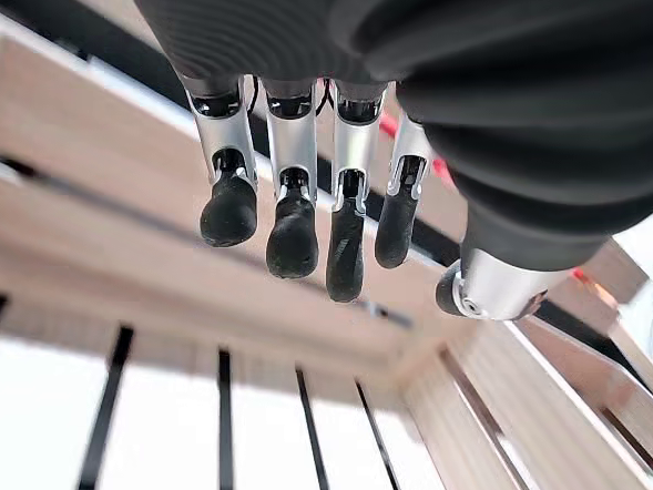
camera depth of the spot at pixel 363,171 = 14.2 centimeters
the spot at pixel 536,132 depth from viewpoint = 5.3 centimeters
nearer item, the spot at pixel 251,220 vs the spot at pixel 156,19 = The spot at pixel 156,19
further back: the spot at pixel 616,40 or the spot at pixel 327,29 = The spot at pixel 327,29
d(the spot at pixel 472,179, the spot at pixel 156,19) = 6.7 centimeters
